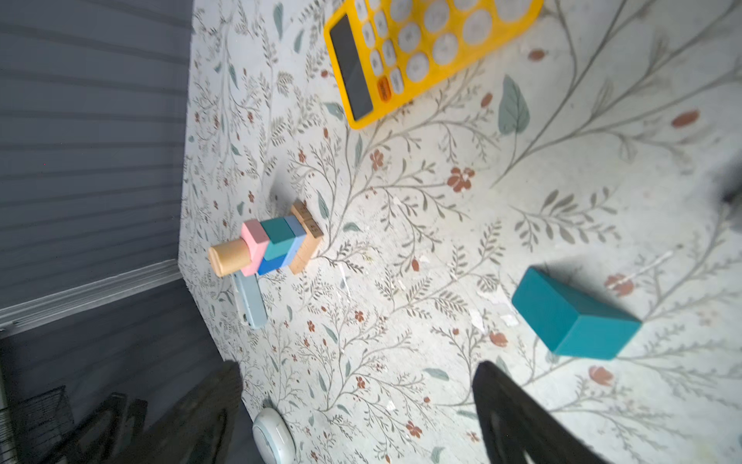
**Question:** Do you think the loose teal block at pixel (574,321) is too wide for the gripper fingers if they open to 9 centimeters?
[A] Yes [B] No
**Answer:** [B] No

**Question:** Which is it in the photo: is the yellow calculator to the left or to the right of the loose teal block at pixel (574,321)?
[A] left [B] right
**Answer:** [A] left

**Question:** Image-space vertical direction needed to move the loose teal block at pixel (574,321) onto the yellow calculator: up or down?
[A] down [B] up
**Answer:** [B] up

